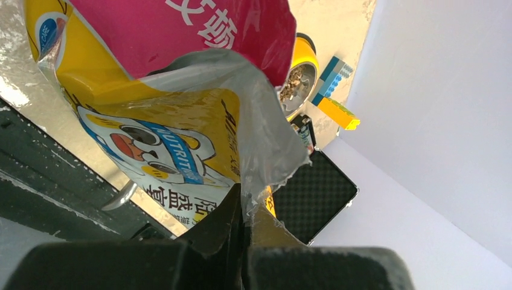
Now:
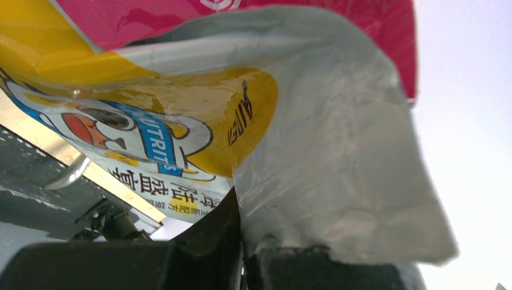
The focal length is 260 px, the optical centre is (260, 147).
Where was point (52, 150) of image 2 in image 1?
[108, 177]
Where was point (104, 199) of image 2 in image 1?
[147, 224]
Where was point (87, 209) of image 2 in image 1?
[134, 233]
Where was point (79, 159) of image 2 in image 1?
[128, 185]
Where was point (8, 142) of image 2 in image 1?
[77, 169]
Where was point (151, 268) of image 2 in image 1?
on the gripper
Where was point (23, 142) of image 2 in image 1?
[88, 169]
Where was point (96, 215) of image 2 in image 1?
[141, 240]
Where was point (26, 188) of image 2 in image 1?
[87, 211]
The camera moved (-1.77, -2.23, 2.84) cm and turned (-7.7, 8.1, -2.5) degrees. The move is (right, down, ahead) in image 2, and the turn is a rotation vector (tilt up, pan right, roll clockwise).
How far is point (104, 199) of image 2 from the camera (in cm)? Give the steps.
Same point in image 1: (147, 224)
Lens distortion: small
Corrected for the turn = (147, 224) rotated by (7.7, -8.1, 2.5) degrees = (102, 186)
Shift in y = 186 − 199 = -13 px
Pixels from centre = 186 − 147 = 39 px
Depth = (focal length × move down − pixels from centre × move ahead) / shift = (260 × (-2.23) − 39 × 2.84) / (-13) = (-579.8 − 110.76) / (-13) = -690.56 / (-13) = 53.1 cm
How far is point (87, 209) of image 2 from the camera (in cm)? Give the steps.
Same point in image 1: (134, 233)
Lens distortion: small
Corrected for the turn = (134, 233) rotated by (7.7, -8.1, 2.5) degrees = (87, 195)
Shift in y = 195 − 209 = -14 px
Pixels from centre = 195 − 147 = 48 px
Depth = (focal length × move down − pixels from centre × move ahead) / shift = (260 × (-2.23) − 48 × 2.84) / (-14) = (-579.8 − 136.32) / (-14) = -716.12 / (-14) = 51.2 cm
